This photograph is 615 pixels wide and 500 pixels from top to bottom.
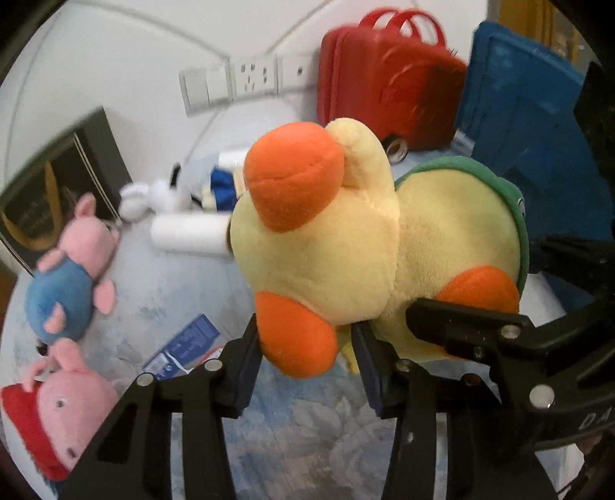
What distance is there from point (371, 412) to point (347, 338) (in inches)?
3.63

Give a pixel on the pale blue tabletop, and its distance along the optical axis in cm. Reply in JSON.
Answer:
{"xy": [300, 442], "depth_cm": 13.9}

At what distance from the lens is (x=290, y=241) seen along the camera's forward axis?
0.308 feet

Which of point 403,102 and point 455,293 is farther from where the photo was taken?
point 403,102

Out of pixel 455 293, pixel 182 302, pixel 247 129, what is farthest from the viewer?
pixel 247 129

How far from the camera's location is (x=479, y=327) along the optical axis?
0.061 m

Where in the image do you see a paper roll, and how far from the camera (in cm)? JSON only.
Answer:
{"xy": [188, 235], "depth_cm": 22.4}

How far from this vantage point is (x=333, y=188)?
81 millimetres

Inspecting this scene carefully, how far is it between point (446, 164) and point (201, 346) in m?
0.188

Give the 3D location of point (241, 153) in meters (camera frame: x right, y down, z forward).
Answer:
(-0.088, -0.147, 0.294)

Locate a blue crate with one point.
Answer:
(530,115)

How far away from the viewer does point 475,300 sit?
77mm

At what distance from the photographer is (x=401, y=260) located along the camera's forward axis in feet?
0.305

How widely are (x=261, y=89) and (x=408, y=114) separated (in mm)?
251

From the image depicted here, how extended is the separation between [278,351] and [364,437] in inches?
4.72

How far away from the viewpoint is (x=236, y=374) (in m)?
0.074

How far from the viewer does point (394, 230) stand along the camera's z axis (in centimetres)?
9.2

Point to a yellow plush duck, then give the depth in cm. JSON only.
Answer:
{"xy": [326, 239], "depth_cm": 8.9}

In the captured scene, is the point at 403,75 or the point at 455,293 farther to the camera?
the point at 403,75

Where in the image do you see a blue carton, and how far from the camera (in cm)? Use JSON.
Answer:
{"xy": [181, 346], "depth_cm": 15.1}

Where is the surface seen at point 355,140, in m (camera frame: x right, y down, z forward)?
(0.018, -0.043, 0.077)

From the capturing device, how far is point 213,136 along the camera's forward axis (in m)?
0.359
